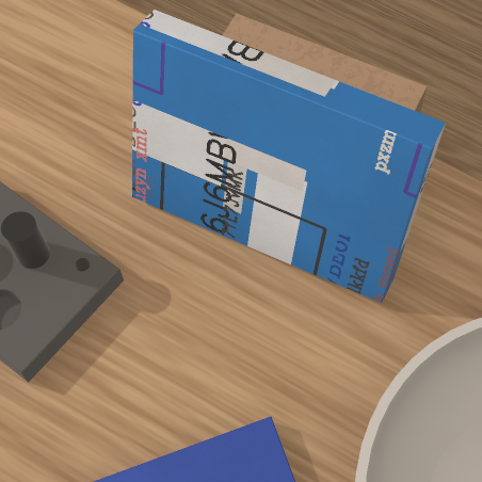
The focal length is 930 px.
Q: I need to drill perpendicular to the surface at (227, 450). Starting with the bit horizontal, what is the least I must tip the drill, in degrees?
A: 90°
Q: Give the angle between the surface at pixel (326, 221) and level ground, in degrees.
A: 74°
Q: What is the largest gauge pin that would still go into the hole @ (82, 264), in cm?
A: 0.7 centimeters
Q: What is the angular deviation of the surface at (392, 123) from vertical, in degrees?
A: 74°
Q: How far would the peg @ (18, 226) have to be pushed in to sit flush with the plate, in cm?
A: 2.8 centimeters
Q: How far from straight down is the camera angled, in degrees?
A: 27°
